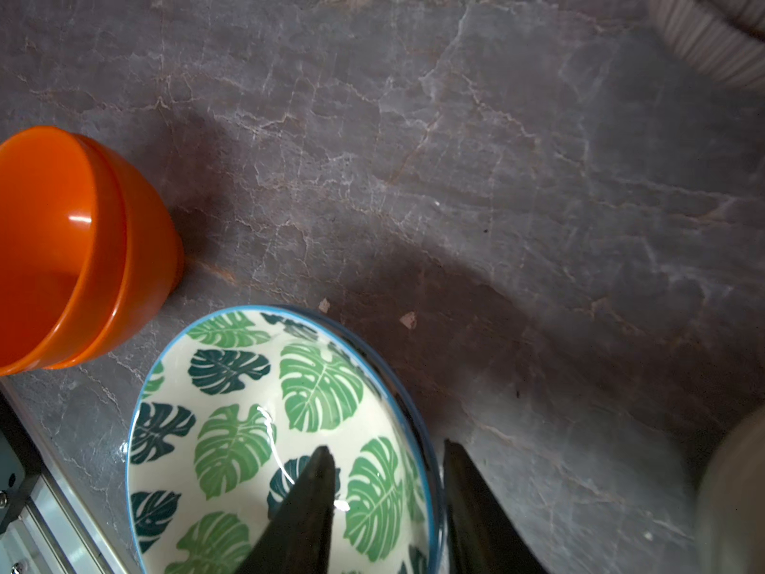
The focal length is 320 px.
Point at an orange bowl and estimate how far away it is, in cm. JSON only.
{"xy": [33, 244], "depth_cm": 18.6}
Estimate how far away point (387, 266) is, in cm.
16.7
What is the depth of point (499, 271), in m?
0.151
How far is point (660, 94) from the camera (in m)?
0.134
